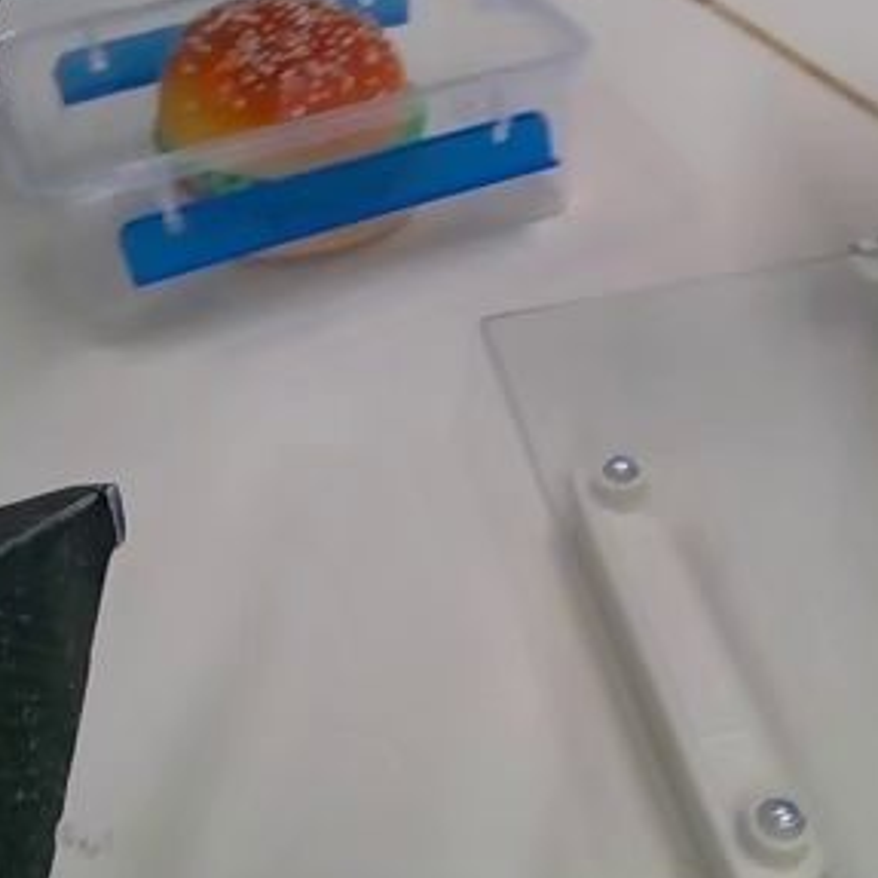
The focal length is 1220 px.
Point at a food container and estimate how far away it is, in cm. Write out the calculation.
Location: (142, 212)
Endpoints: (6, 183), (580, 58)
Size in pixels = √((580 − 6)² + (183 − 58)²) = 587 px
Actual size ≈ 18.7 cm
Depth = focal length × actual size / size in pixels = 1220 × 18.7 / 587 = 38.9 cm
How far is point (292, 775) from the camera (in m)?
0.272
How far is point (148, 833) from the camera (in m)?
0.264
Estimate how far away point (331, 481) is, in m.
0.345
